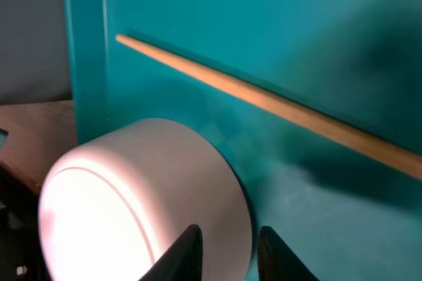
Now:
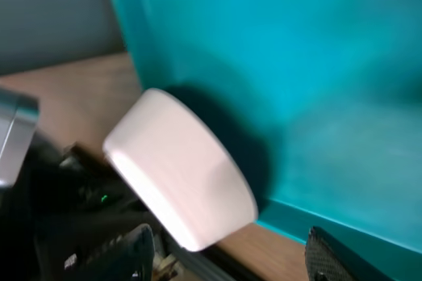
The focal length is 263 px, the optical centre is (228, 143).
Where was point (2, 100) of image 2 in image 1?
moved
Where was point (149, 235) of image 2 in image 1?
on the gripper
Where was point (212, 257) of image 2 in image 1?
out of view
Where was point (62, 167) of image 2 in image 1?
moved
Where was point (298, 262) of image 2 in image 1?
out of view
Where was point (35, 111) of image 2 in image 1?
moved
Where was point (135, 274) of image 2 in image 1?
on the gripper
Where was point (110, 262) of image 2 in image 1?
on the gripper
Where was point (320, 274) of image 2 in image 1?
on the gripper
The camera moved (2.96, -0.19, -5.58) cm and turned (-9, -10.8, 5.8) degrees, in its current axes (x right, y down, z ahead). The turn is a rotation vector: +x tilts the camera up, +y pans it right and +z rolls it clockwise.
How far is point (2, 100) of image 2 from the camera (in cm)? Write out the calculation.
Same point in image 1: it moved, so can't triangulate
Estimated depth ≈ 12.5 cm
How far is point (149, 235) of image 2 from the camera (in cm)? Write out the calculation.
Same point in image 1: it moves with the camera, so can't triangulate
Estimated depth ≈ 9.2 cm
